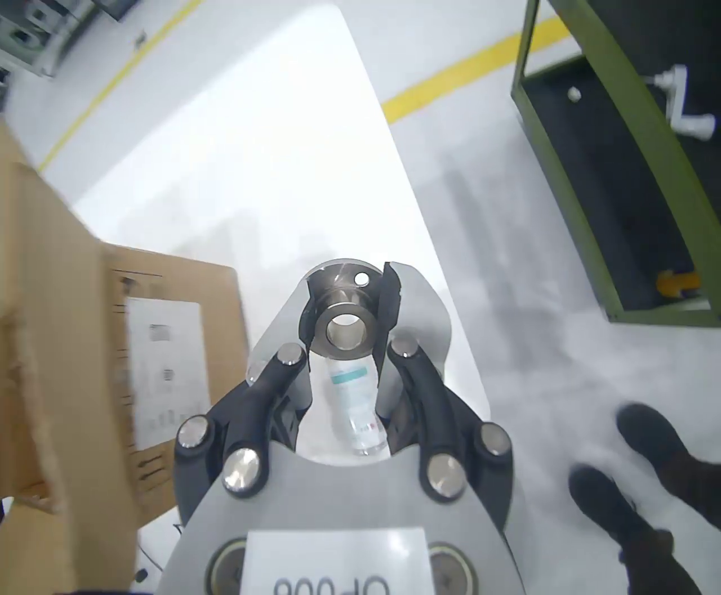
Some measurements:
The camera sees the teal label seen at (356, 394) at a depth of 0.256m.
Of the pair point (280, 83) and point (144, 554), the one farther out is point (144, 554).
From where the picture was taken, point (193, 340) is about 0.282m away.
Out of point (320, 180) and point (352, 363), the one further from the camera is point (320, 180).
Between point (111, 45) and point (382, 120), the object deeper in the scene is point (111, 45).
